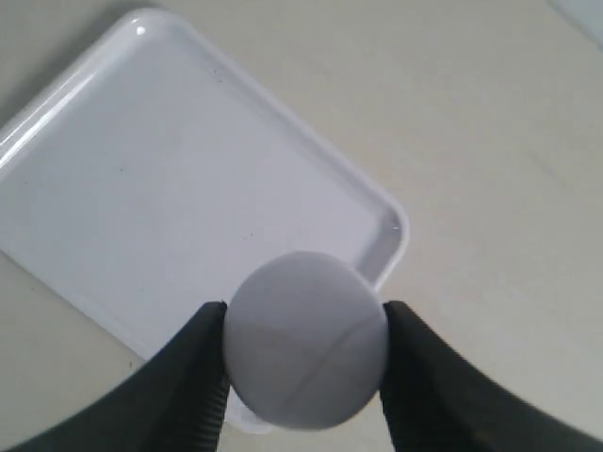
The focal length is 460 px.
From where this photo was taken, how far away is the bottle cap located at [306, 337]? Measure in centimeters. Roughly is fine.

10 centimetres

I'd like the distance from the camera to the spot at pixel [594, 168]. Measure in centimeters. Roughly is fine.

42 centimetres

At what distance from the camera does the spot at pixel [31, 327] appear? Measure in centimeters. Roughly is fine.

30 centimetres

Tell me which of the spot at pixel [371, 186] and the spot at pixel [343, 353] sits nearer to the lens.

the spot at pixel [343, 353]

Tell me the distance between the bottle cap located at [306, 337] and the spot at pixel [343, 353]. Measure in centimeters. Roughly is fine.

1 centimetre

